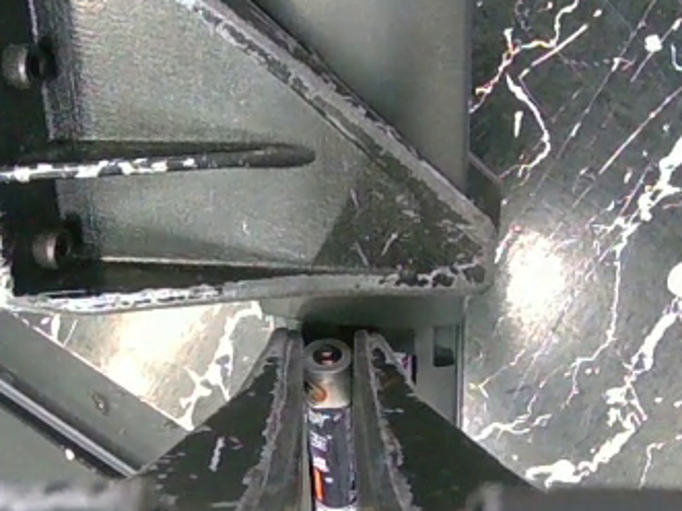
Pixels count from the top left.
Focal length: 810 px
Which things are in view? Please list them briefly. Gripper fingers, battery-like cylinder, worn grey bracket, marbled surface
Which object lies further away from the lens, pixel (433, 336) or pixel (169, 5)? pixel (433, 336)
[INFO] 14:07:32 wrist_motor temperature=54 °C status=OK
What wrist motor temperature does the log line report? The log line reports a wrist motor temperature of 54 °C.
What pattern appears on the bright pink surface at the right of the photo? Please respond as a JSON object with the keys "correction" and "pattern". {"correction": "The surface is dark grey-green, not bright pink.", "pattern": "irregular white veins"}
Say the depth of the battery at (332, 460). 155 mm
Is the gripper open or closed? Closed around an object
